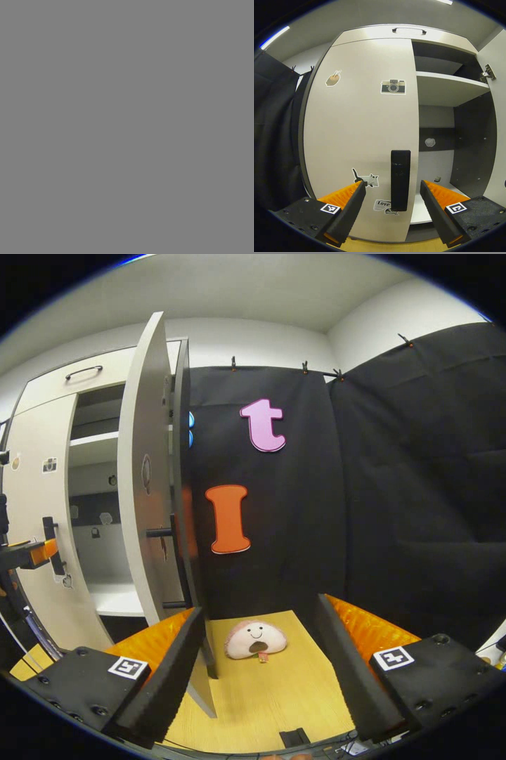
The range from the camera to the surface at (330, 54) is 9.9 in.
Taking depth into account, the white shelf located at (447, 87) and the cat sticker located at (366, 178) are 13.4 in apart.
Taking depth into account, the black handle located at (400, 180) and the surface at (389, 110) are 5.6 in apart.
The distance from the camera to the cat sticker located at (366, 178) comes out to 7.9 in.
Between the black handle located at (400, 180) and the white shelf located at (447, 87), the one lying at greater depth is the white shelf.
